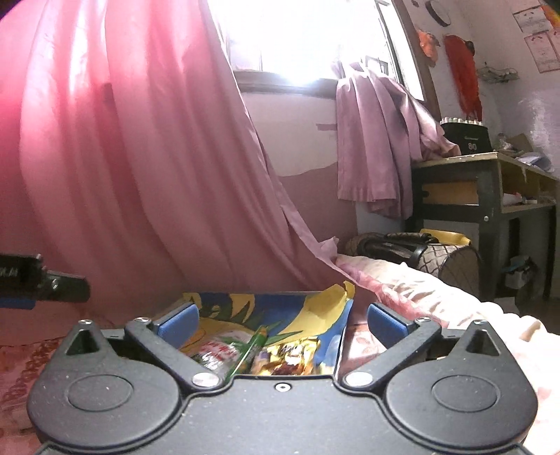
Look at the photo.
Operator: Depth to the gold packet seen at column 293, row 353, please. I need it in m.
Robot: 0.282
Operator: What's the as-the-crow-flies distance from the dark patterned bag seen at column 420, row 252 to the desk seen at column 490, row 182 (m)?
Robot: 0.296
Operator: Estimate how far from the lens the lilac cloth seen at column 371, row 140 is. I need it in m.
Robot: 0.680
